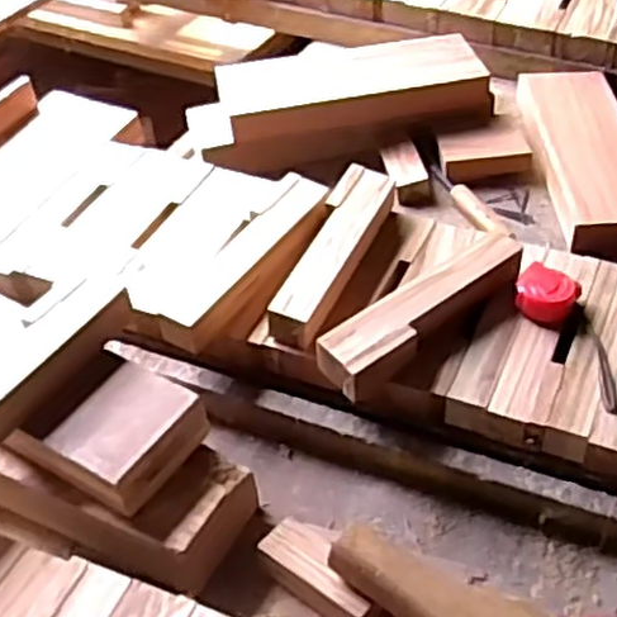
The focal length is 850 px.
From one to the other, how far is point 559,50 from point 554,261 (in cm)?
51.6

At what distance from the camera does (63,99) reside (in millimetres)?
1225

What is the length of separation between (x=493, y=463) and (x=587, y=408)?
0.104 m

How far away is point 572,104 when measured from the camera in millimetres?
1211

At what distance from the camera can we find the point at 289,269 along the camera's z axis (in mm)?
902

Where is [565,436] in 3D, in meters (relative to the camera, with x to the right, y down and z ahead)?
(0.243, 0.120, 0.775)

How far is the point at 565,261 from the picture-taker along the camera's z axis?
0.934 m

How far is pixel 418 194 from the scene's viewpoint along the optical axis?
45.38 inches

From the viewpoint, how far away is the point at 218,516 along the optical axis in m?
0.802

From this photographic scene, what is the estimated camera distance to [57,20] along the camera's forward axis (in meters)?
1.765

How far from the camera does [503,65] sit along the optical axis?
1.326 meters

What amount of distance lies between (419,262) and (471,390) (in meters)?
0.192

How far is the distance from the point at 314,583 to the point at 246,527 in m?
0.107

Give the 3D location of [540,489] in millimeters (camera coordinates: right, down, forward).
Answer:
(220, 171, 780)

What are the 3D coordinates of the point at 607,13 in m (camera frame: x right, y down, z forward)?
(0.481, -0.473, 1.317)

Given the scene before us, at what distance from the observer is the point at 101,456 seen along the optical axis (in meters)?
0.750

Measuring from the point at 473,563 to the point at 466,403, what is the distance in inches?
5.89
